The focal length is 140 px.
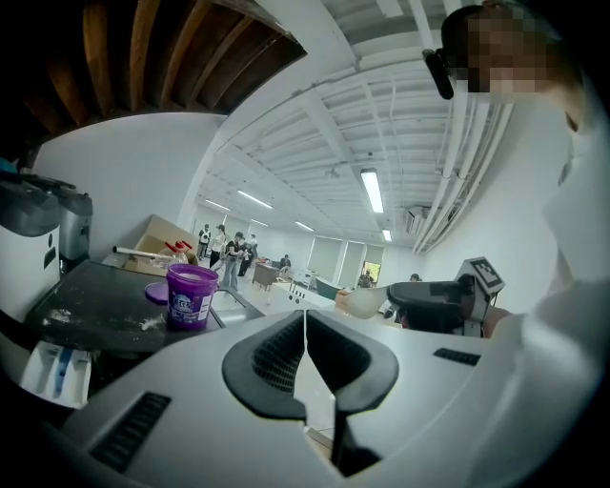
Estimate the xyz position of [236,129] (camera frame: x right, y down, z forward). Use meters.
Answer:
(-0.804, -1.351, 1.408)

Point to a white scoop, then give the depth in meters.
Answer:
[367, 301], 0.187 meters

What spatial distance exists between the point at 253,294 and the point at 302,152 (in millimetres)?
3513

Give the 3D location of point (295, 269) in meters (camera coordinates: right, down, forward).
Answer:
(-0.255, 1.028, 5.024)

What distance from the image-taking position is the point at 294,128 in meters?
1.562

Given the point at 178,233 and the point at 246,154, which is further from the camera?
the point at 246,154

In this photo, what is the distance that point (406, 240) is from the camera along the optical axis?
4.291 m

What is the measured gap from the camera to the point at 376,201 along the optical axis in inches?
81.91

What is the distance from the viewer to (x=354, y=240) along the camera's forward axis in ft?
15.864

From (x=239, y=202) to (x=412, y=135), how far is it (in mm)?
4805

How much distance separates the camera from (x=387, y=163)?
4.559 feet

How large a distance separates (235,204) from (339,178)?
3.837 metres

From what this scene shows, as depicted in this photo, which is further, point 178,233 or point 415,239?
point 415,239

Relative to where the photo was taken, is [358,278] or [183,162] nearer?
[183,162]

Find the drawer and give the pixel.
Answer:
[57, 373]

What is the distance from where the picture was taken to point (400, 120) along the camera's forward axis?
1.014 metres

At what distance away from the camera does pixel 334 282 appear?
4846 mm

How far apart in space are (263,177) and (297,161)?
0.865m

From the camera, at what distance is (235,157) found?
2166 mm
